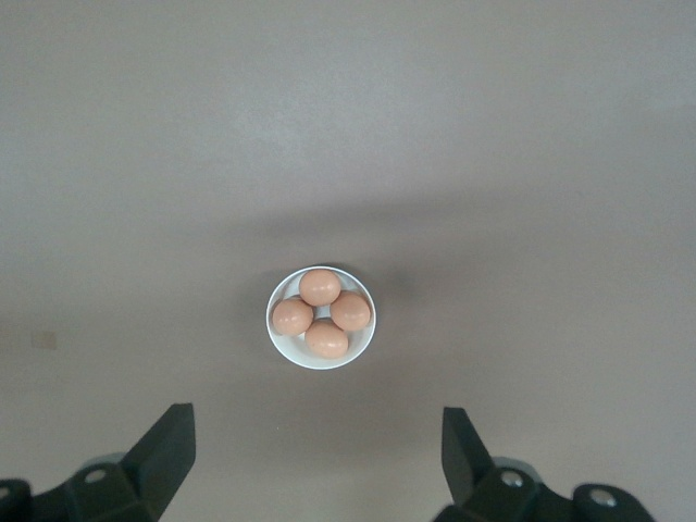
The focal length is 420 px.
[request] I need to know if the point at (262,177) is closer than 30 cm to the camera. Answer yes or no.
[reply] No
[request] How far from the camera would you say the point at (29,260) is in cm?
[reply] 48 cm, roughly.
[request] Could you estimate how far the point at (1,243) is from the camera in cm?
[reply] That's 48 cm.
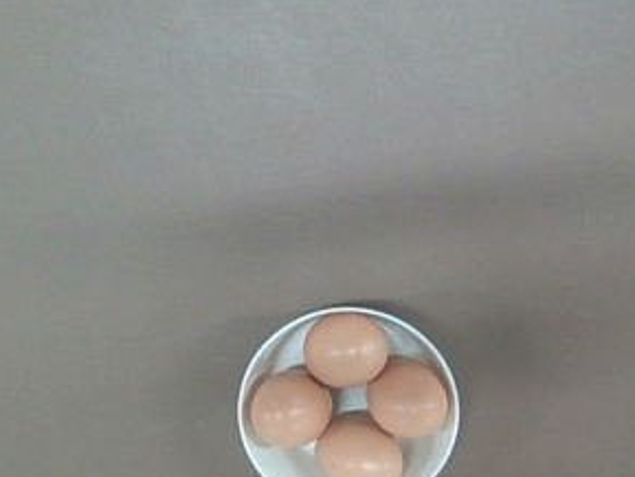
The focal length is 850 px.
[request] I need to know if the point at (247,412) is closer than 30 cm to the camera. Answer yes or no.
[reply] No
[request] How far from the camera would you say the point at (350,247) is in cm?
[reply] 49 cm, roughly.
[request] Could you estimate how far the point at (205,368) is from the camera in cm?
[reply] That's 50 cm.
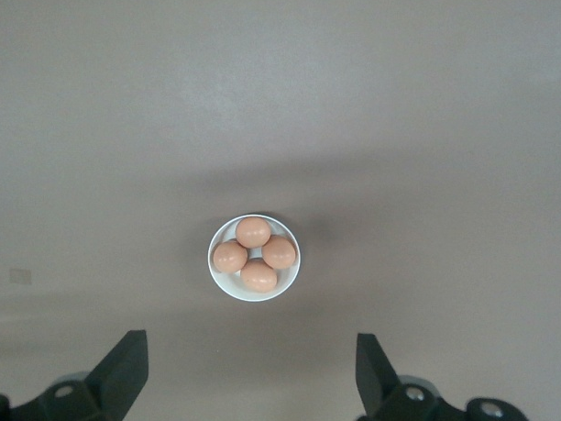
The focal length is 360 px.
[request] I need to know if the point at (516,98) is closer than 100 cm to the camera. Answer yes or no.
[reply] Yes
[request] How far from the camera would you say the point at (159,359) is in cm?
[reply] 53 cm, roughly.
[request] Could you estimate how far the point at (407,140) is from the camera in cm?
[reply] That's 48 cm.
